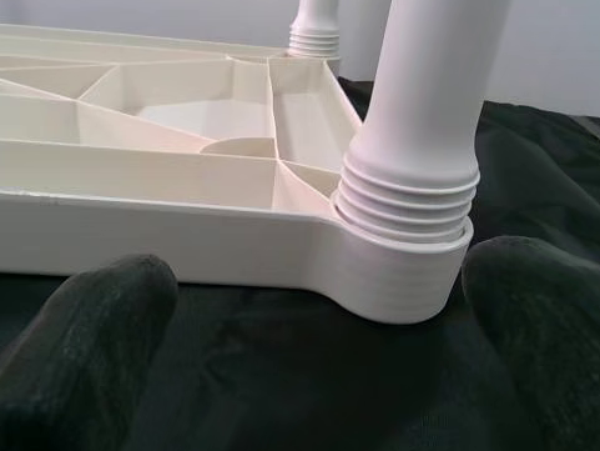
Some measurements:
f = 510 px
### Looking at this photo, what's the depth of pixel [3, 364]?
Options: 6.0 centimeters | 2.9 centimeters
6.0 centimeters

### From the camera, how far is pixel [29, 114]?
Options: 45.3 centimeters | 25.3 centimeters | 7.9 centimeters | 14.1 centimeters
25.3 centimeters

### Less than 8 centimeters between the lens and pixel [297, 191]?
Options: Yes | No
No

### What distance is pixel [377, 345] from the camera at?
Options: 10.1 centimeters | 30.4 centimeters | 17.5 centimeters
17.5 centimeters

